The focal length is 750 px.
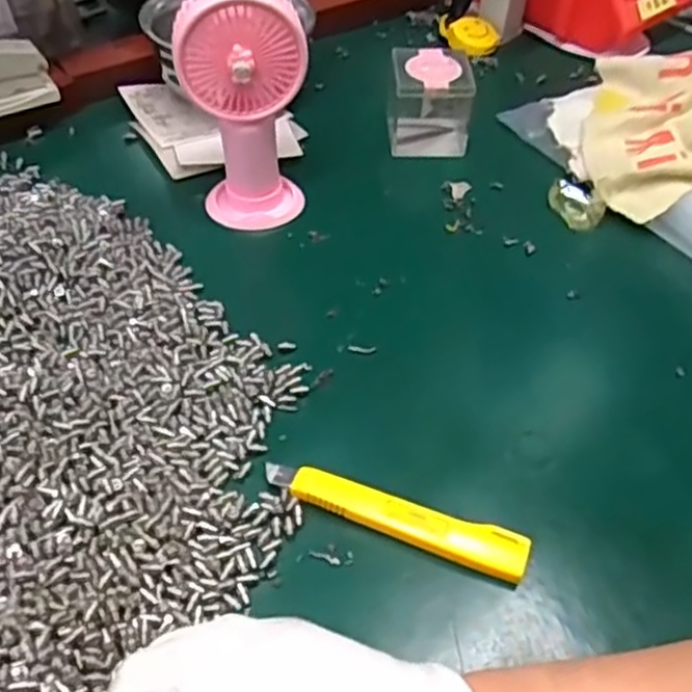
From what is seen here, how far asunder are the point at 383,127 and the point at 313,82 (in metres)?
0.089

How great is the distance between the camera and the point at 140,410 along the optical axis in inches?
15.47

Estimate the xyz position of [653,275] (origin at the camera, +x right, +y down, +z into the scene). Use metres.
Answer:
(0.191, -0.044, 0.477)

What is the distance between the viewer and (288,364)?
1.390ft

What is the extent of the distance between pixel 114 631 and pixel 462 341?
252 millimetres

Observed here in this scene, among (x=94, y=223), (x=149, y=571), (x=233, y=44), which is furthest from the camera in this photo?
(x=94, y=223)

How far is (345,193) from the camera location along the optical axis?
535mm

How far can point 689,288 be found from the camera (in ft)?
1.549

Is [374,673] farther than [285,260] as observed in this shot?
No

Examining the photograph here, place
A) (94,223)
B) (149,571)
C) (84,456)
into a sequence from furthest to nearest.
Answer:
(94,223), (84,456), (149,571)

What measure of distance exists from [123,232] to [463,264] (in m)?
0.221

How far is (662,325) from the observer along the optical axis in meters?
0.459

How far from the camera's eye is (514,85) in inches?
25.60

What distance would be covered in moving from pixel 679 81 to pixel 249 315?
0.356 m

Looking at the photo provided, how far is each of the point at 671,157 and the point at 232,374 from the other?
1.056 ft

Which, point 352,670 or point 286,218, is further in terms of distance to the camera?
point 286,218

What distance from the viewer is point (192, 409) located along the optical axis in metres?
0.396

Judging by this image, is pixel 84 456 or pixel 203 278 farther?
pixel 203 278

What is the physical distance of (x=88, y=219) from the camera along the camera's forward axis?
48.9cm

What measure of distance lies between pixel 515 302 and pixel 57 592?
30.7 centimetres

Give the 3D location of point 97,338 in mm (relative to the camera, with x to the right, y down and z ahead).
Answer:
(-142, -4, 427)

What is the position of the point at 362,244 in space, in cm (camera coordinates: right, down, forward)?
(1.0, -6.6, 50.0)

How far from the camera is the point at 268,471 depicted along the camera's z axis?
369 mm
